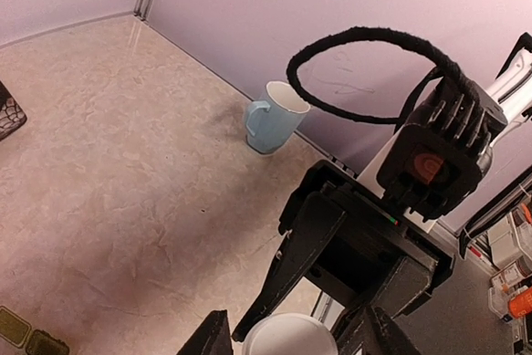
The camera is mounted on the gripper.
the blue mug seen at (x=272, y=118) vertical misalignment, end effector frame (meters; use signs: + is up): -0.07
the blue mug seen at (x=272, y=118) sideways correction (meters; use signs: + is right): -0.03
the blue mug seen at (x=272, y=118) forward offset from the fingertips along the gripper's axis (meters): 0.43
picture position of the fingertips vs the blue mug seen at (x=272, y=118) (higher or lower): lower
